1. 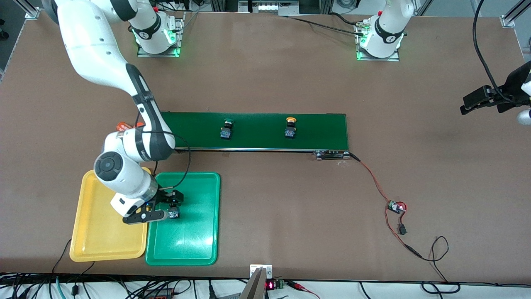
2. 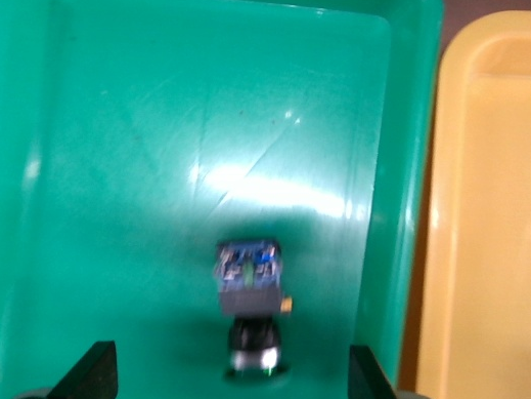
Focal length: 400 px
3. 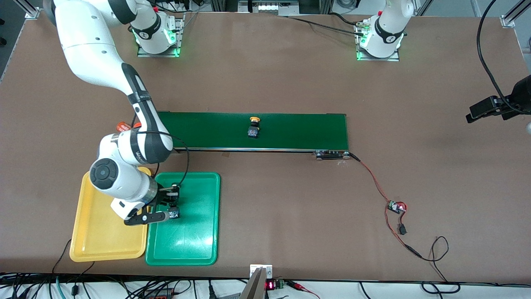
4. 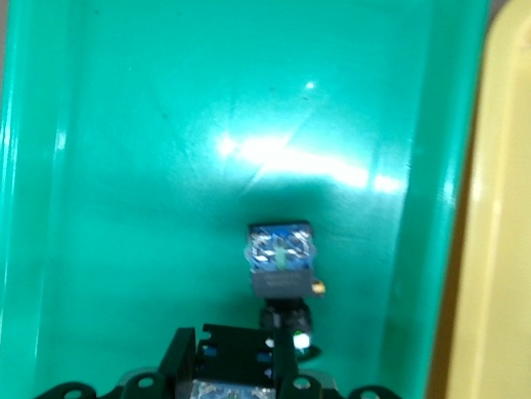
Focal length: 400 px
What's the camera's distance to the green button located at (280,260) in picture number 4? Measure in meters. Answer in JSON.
{"estimate_m": 0.206}
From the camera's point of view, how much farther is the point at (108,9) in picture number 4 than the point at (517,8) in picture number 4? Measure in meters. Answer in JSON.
{"estimate_m": 0.043}
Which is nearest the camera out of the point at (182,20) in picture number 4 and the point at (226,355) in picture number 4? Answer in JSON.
{"estimate": "point at (226,355) in picture number 4"}
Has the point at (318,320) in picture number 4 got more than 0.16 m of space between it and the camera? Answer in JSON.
{"estimate": true}
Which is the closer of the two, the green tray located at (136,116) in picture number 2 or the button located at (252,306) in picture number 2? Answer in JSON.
{"estimate": "button"}
